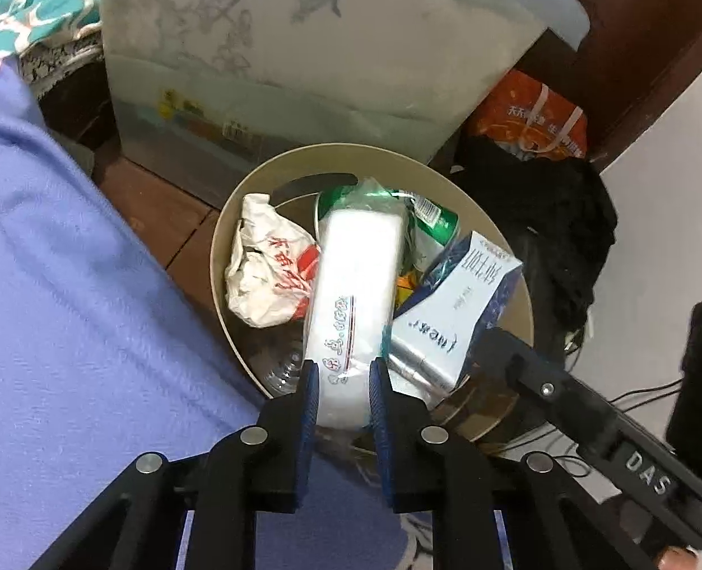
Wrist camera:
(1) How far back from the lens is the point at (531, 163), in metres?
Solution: 0.636 metres
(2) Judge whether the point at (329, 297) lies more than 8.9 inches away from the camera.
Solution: No
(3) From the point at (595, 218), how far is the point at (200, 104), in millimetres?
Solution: 752 millimetres
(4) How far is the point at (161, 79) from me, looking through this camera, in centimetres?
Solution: 25.2 centimetres
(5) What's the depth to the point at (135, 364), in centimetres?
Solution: 10.5 centimetres
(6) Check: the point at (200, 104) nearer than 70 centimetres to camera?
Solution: Yes
